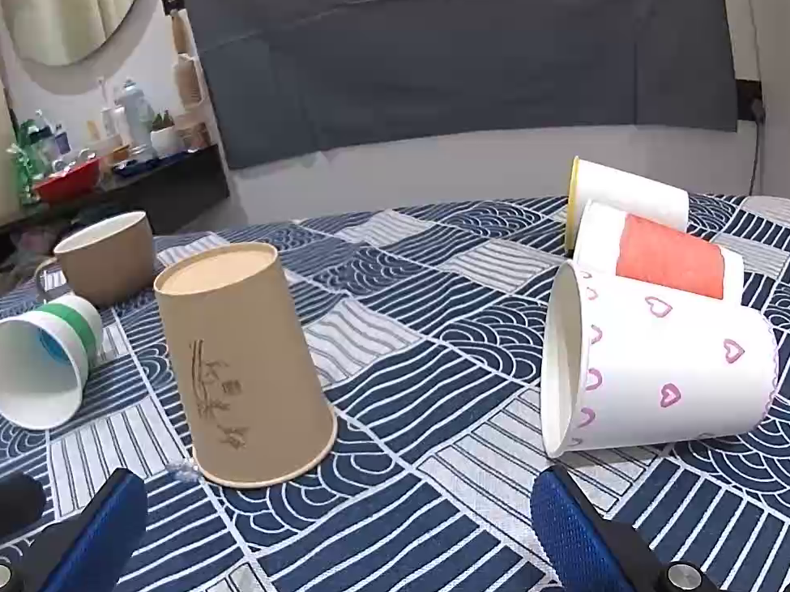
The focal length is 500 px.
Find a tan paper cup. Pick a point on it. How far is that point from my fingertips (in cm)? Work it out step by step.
Where the fingertips would meet: at (334, 474), depth ≈ 12.9 cm
Tan paper cup: at (259, 416), depth ≈ 19.2 cm
Forward = object depth - fingertip depth = 19.2 - 12.9 = 6.3 cm
Right of the fingertips ≈ -2.9 cm
Down from the fingertips ≈ -0.5 cm
Distance = √(forward² + right² + down²) = √(6.3² + (-2.9)² + (-0.5)²) = 7.0 cm
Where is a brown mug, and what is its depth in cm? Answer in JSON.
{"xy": [106, 262], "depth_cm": 41.9}
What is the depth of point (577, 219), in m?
0.31
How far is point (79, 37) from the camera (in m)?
1.03
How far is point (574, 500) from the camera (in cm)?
9.4
